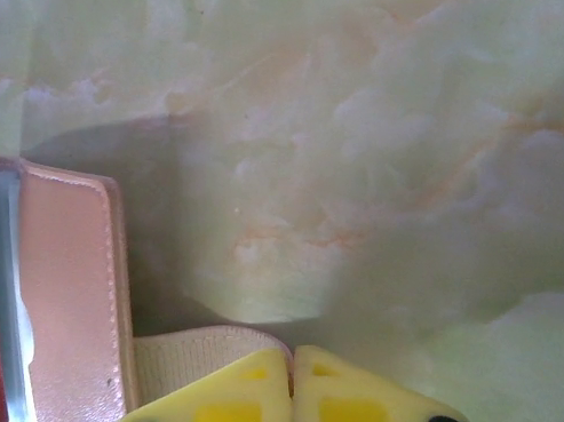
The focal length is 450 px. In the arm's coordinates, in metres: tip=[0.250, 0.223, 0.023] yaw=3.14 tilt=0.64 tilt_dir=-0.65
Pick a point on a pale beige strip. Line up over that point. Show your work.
Pale beige strip: at (204, 361)
Spot straight below the gripper: (313, 351)
Offset right in the image ≈ -0.030 m
Offset up in the image ≈ -0.008 m
Image right, in the arm's axes = (cos(yaw), sin(yaw)) = (cos(3.14), sin(3.14)) = (-1.000, 0.002)
Image up, in the arm's axes = (-sin(yaw), cos(yaw)) = (-0.002, -1.000)
Move = offset right · image right + offset up · image up = -0.030 · (-1.000, 0.002) + (-0.008) · (-0.002, -1.000) = (0.030, 0.008) m
Goal = tip + move = (0.250, 0.223) + (0.030, 0.008) = (0.280, 0.231) m
Distance to move = √(0.030² + 0.008²) = 0.031 m
Lined up already (within 0.02 m)? 0.031 ≥ 0.02, so no
